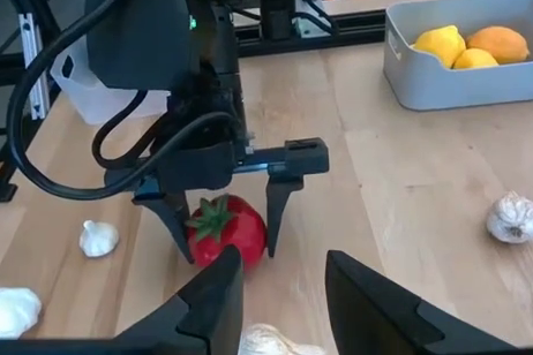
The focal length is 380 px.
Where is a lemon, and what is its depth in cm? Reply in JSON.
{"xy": [440, 42], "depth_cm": 47.6}
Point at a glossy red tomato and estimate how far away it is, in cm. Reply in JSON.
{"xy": [226, 224], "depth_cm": 31.7}
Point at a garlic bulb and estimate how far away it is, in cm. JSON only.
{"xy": [517, 214], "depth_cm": 31.1}
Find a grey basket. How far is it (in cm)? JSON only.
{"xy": [432, 87], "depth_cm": 43.5}
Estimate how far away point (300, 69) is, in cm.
56.4
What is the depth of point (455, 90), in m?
0.439
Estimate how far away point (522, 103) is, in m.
0.457
